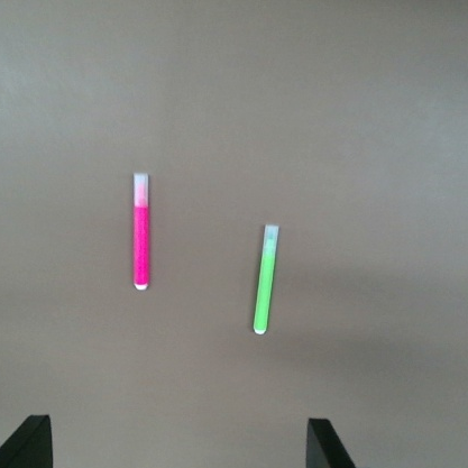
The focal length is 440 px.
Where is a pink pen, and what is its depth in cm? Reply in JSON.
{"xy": [140, 230], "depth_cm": 49.9}
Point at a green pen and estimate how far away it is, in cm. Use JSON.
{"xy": [271, 229], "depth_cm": 50.4}
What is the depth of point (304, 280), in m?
0.52
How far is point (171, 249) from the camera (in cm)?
51.0
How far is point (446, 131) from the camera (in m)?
0.49
